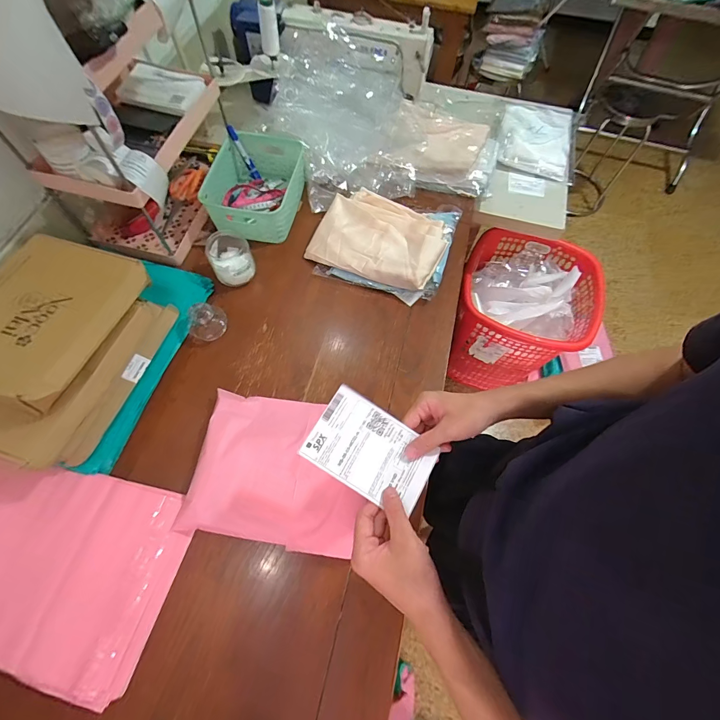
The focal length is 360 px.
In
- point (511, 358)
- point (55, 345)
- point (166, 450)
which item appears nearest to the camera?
point (55, 345)

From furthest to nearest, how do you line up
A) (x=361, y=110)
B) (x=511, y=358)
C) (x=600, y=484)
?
(x=511, y=358) → (x=361, y=110) → (x=600, y=484)

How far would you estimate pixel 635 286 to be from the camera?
183.4 centimetres

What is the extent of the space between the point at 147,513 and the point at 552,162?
1.280 meters

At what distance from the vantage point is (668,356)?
43.1 centimetres

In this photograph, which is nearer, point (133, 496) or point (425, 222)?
point (133, 496)

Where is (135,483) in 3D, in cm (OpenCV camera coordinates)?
(-38.2, 20.9, 60.6)

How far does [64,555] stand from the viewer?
0.565 meters

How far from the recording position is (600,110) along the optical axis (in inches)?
62.85

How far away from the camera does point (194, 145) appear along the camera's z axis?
95.4 cm

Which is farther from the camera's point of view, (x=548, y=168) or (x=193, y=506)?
(x=548, y=168)

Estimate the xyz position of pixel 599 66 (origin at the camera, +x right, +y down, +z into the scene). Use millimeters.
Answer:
(1354, -1661, 2014)

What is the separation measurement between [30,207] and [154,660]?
0.850 m

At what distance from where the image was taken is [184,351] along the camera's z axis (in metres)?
0.741

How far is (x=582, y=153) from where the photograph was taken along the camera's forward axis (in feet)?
6.866

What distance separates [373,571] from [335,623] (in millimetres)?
257

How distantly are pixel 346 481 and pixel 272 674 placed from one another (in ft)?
1.087

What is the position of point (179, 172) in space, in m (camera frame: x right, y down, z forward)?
(-0.479, -0.495, 0.941)

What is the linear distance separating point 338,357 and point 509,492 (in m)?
0.434

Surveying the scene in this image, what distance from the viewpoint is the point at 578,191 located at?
2.025 meters

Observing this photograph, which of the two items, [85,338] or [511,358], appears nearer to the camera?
[85,338]

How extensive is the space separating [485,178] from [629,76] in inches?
66.86

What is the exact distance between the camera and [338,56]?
906mm
